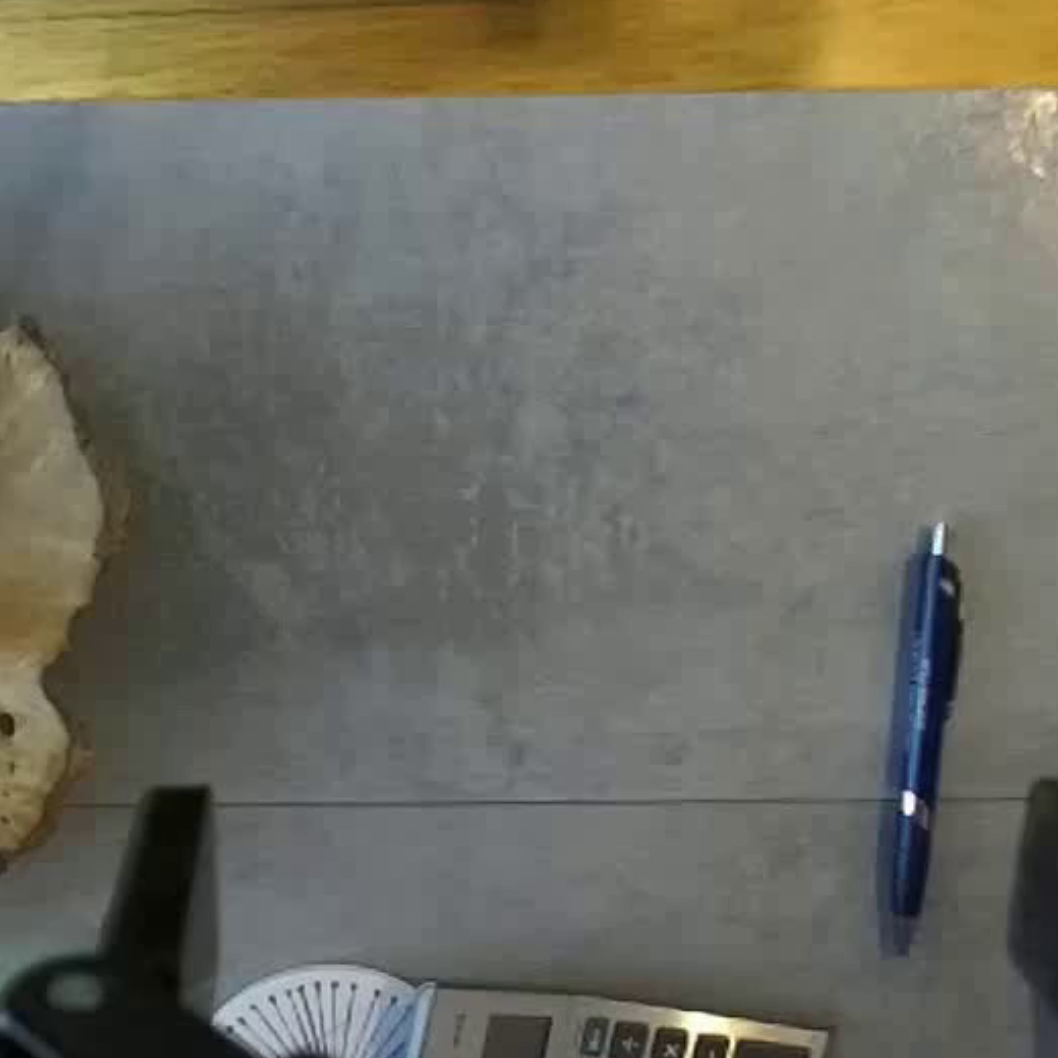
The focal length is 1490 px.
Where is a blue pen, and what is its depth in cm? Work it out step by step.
Position in the image: (934, 613)
Edges: (897, 953), (942, 524)
Span in the image = √((942 - 897)² + (953 - 524)²) = 431 px
Real span ≈ 14.4 cm
Distance from the camera = focal length · real span / span in the image = 1490 · 14.4 / 431 = 49.8 cm
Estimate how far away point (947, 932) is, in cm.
50.0
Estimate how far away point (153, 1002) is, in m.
0.115
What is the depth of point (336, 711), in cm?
48.8
